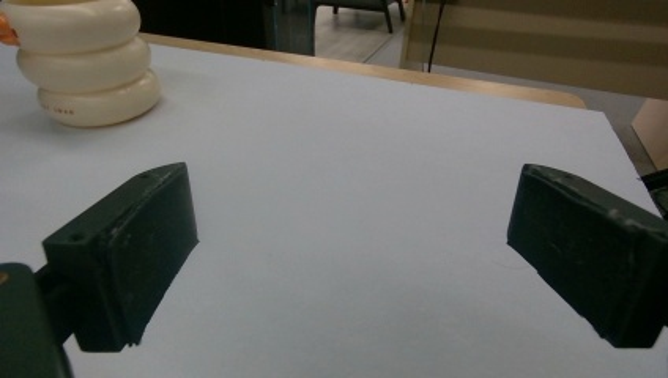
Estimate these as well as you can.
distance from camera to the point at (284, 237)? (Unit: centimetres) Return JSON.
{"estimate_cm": 20.7}
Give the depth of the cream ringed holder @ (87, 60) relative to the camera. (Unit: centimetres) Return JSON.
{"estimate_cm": 27.3}
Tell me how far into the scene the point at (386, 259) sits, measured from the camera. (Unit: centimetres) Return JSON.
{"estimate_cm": 19.4}
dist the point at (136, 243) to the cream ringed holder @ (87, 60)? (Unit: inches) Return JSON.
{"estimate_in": 11.2}
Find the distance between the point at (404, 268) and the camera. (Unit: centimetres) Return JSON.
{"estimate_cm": 18.8}
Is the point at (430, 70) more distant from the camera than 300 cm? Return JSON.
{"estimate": false}
